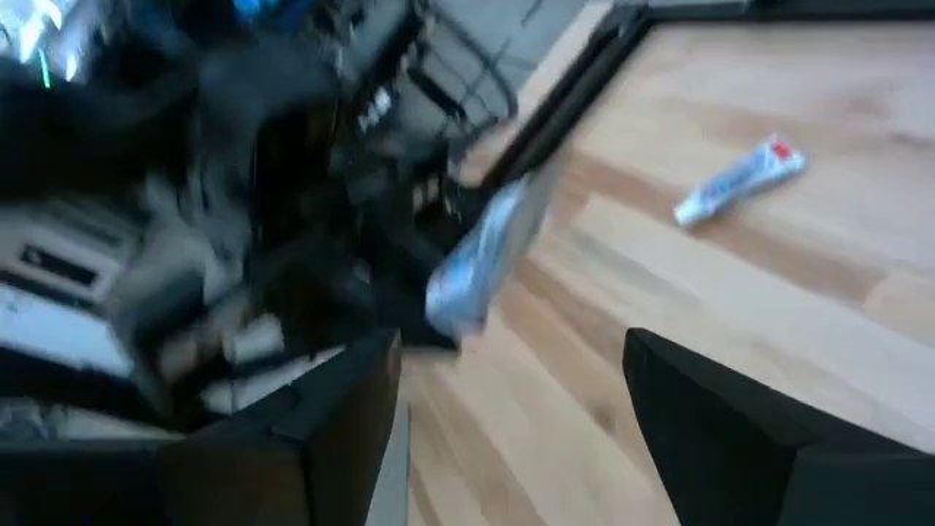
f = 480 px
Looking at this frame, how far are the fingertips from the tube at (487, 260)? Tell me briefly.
Roughly 5.3 cm.

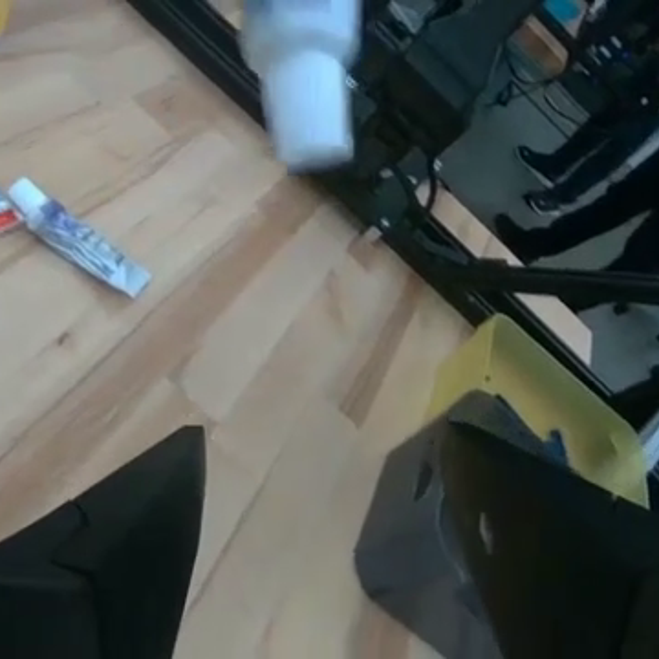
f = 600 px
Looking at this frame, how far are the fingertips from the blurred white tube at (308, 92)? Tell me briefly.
Roughly 6.8 cm.

